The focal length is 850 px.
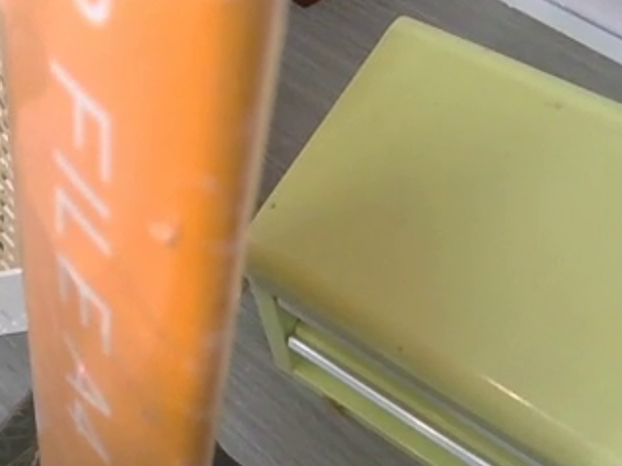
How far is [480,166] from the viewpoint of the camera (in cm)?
40.3

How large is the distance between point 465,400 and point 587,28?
390 mm

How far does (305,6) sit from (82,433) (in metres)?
0.673

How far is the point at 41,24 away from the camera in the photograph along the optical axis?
4.7 centimetres

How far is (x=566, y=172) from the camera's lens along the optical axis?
0.396 m

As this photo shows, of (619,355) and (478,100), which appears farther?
(478,100)

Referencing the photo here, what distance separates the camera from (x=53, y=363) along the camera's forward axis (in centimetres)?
6.3

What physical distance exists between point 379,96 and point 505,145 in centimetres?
6.2

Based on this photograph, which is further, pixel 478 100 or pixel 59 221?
pixel 478 100

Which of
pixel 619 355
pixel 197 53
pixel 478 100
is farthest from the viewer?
pixel 478 100

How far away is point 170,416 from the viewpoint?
0.062 metres

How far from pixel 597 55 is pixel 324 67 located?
18.9 centimetres

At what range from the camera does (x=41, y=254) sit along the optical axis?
2.29 inches

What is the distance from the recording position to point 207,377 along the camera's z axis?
61 mm

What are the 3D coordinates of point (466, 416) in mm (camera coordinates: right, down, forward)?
(66, 81, 387)

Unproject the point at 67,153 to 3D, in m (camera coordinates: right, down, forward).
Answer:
(-0.015, -0.005, 0.051)

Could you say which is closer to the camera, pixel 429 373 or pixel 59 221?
pixel 59 221

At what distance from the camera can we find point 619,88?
25.46 inches

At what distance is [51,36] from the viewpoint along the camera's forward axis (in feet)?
0.154

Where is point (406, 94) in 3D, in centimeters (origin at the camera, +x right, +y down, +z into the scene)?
(4.1, -6.4, 42.1)

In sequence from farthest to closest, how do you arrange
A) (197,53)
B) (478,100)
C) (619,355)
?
(478,100) → (619,355) → (197,53)

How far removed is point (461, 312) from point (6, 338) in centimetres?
35.6
